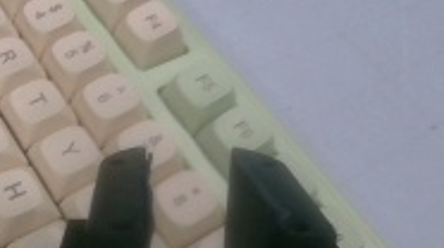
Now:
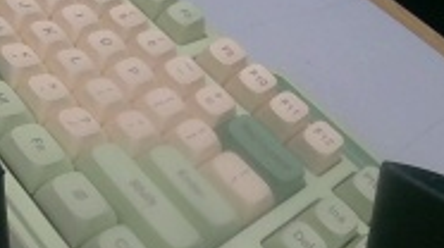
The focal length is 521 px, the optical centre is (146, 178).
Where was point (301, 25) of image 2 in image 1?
out of view
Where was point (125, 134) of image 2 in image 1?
out of view
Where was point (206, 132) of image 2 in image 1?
out of view
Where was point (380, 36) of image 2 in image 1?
out of view
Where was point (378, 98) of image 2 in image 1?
out of view
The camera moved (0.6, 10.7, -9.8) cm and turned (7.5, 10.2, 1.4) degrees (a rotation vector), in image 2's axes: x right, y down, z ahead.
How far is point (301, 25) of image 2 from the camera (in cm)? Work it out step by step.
In image 1: out of view, so can't triangulate
Estimated depth ≈ 36.0 cm
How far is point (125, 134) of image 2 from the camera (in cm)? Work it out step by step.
In image 1: out of view, so can't triangulate
Estimated depth ≈ 18.5 cm
